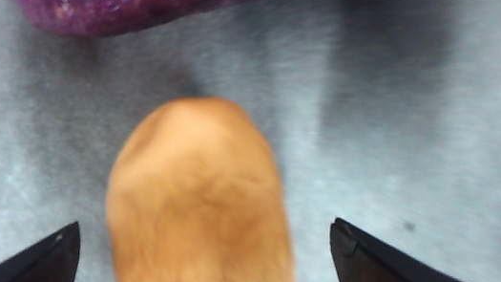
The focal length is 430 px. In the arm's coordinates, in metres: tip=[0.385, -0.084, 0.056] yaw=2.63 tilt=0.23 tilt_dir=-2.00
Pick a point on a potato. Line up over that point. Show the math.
Potato: at (199, 237)
Going straight down, the gripper lands at: (206, 234)
Offset right in the image ~ -0.001 m
Offset up in the image ~ 0.004 m
Image right, in the arm's axes = (cos(yaw), sin(yaw)) = (cos(2.63), sin(2.63)) = (-0.872, 0.490)
Image up, in the arm's axes = (-sin(yaw), cos(yaw)) = (-0.490, -0.872)
Move = offset right * image right + offset up * image up = -0.001 * (-0.872, 0.490) + 0.004 * (-0.490, -0.872) = (-0.001, -0.004) m
Goal = tip + move = (0.385, -0.084) + (-0.001, -0.004) = (0.384, -0.088) m
Distance to move = sqrt((-0.001)**2 + (-0.004)**2) = 0.004 m
Lined up already (within 0.02 m)? 0.004 < 0.02, so yes
